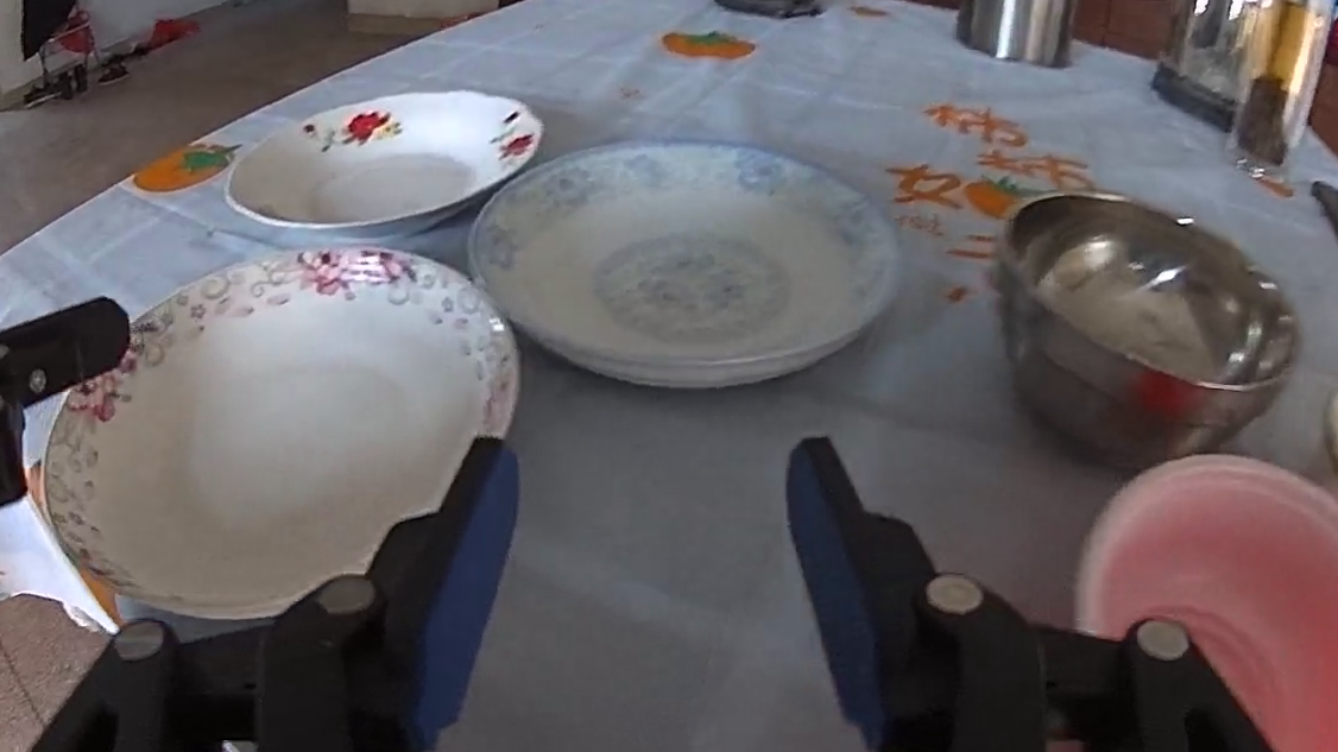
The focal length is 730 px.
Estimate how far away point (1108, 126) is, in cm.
50.9
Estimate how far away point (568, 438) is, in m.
0.239
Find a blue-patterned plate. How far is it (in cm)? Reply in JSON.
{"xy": [658, 261], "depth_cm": 32.6}
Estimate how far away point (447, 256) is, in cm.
33.7
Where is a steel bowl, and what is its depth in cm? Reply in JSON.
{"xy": [1100, 278], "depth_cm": 25.2}
